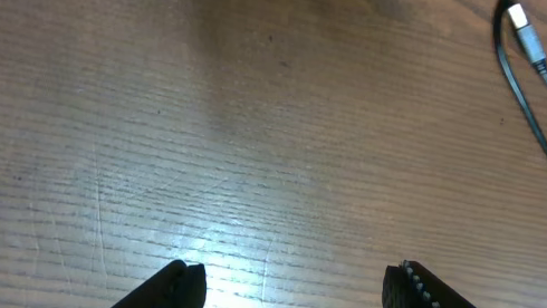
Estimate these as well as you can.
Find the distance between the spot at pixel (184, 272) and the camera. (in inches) 3.7 inches
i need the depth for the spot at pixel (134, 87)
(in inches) 6.7 inches
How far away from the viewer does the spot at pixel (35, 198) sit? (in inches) 7.0 inches
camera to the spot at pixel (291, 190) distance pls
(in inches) 7.7 inches
